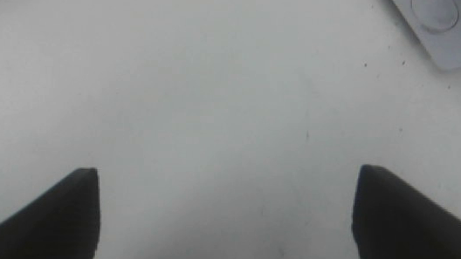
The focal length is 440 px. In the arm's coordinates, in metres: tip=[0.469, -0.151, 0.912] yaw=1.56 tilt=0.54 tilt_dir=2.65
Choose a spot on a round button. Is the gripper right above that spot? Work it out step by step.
Round button: pixel (435, 9)
Going straight down, the gripper lands at: (151, 162)
Gap right in the picture ≈ 0.185 m
Gap up in the picture ≈ 0.105 m
Picture right, in the arm's axes = (cos(yaw), sin(yaw)) = (cos(1.56), sin(1.56)) = (0.011, 1.000)
Picture up, in the arm's axes = (-sin(yaw), cos(yaw)) = (-1.000, 0.011)
Move = gap right · picture right + gap up · picture up = 0.185 · (0.011, 1.000) + 0.105 · (-1.000, 0.011) = (-0.103, 0.186) m
Target = tip + move = (0.469, -0.151) + (-0.103, 0.186) = (0.366, 0.035) m
Distance to move = √((-0.103)² + 0.186²) = 0.213 m
Lined up (within 0.02 m)? 0.213 ≥ 0.02, so no
